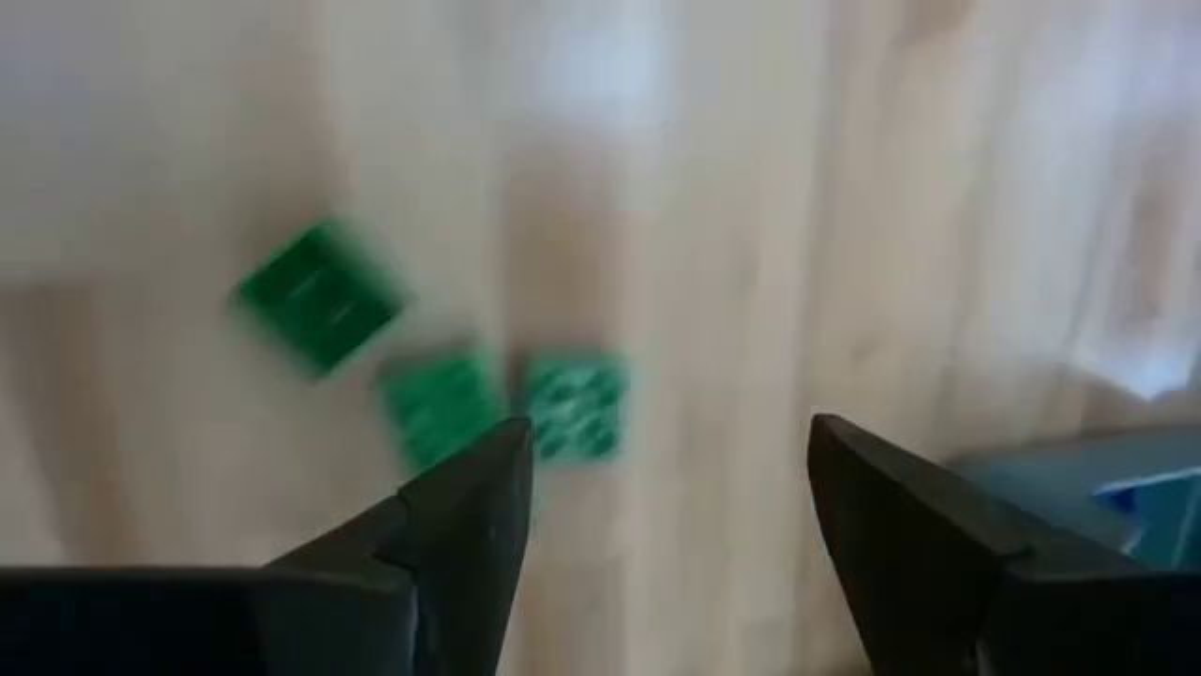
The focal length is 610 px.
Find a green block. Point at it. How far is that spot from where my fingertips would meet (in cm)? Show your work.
Where the fingertips would meet: pixel (670, 444), depth ~ 10.9 cm
Green block: pixel (314, 293), depth ~ 15.6 cm
Ahead = object depth - fingertip depth = 15.6 - 10.9 = 4.7 cm
Right of the fingertips ~ -8.7 cm
Down from the fingertips ~ -3.1 cm
Distance = sqrt(ahead**2 + right**2 + down**2) = sqrt(4.7**2 + (-8.7)**2 + (-3.1)**2) = 10.4 cm
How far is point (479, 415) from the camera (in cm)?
18.0
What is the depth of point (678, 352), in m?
0.214
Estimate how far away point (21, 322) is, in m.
0.157
